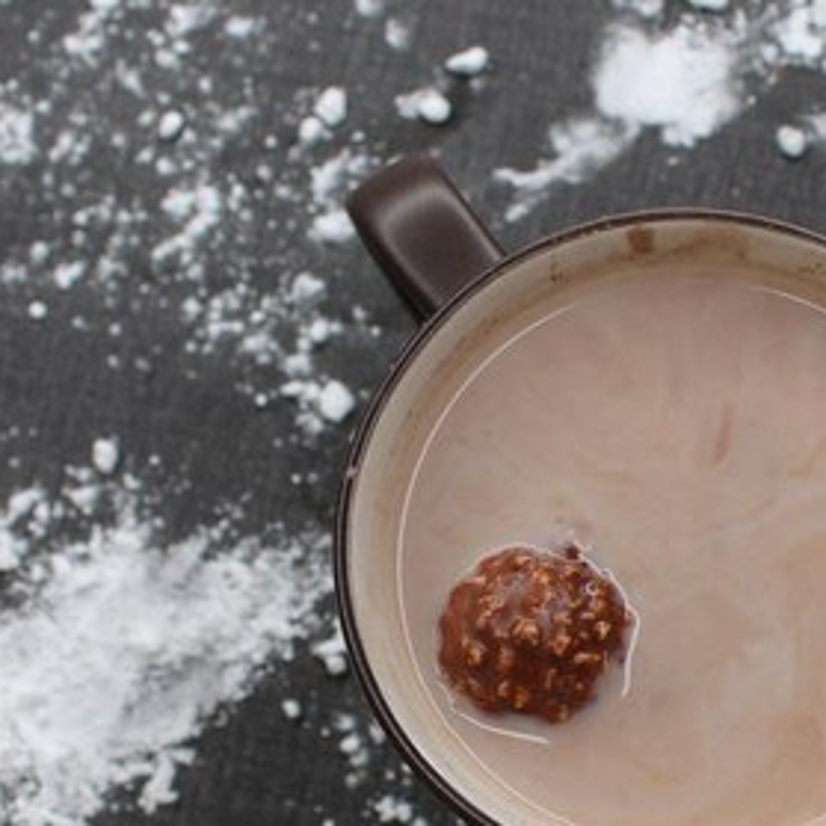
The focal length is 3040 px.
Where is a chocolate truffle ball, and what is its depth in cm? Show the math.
Pixel: (531, 632)
Edge pixels: (442, 664), (623, 599)
Size in pixels = sqrt((623 - 442)**2 + (664 - 599)**2) = 192 px
Physical size ~ 2.8 cm
Distance = focal length * physical size / size in pixels = 3040 * 2.8 / 192 = 44.3 cm
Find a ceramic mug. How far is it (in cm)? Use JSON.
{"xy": [478, 333], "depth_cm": 45.5}
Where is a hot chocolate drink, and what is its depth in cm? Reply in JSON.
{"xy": [706, 555], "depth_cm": 45.0}
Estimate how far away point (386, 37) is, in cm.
51.4
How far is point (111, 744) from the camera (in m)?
0.500
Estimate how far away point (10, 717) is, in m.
0.501
